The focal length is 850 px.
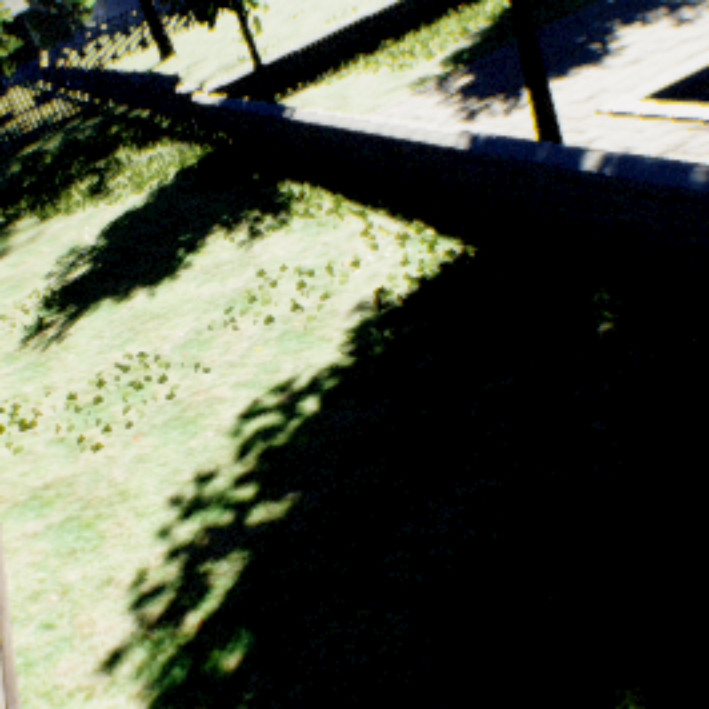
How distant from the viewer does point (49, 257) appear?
14384 mm

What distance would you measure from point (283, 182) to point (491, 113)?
3141 millimetres

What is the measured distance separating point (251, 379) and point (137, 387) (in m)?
1.38

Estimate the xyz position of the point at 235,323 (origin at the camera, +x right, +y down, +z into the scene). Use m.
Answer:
(-1.33, -0.34, 9.20)

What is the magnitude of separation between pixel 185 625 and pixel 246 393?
2.80 meters

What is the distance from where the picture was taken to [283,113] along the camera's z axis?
1376cm

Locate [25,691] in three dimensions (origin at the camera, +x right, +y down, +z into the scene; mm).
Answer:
(-2123, 2175, 5170)

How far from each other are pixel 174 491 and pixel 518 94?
881 centimetres

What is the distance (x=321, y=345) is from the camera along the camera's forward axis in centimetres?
812

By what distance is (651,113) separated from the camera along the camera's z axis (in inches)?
409

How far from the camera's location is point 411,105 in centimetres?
1465

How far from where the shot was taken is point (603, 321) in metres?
6.99

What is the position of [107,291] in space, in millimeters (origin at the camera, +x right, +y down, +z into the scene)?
(-3500, -893, 11615)

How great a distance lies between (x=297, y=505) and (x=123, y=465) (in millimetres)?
2029

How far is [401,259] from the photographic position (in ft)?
30.4

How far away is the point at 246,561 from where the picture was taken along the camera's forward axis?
18.7ft

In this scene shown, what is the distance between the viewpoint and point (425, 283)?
27.9 feet
